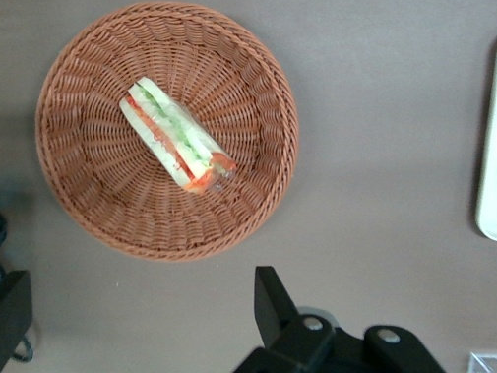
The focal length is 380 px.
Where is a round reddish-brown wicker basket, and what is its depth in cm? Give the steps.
Position in the image: (213, 67)
Endpoints: (36, 131), (297, 131)
Size in the image = 297 - 36 = 261 px
True size ≈ 28.9 cm
Depth = focal length × true size / size in the image = 380 × 28.9 / 261 = 42.1 cm
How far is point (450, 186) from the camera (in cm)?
47.8
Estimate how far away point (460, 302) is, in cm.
50.9
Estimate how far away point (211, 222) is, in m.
0.465
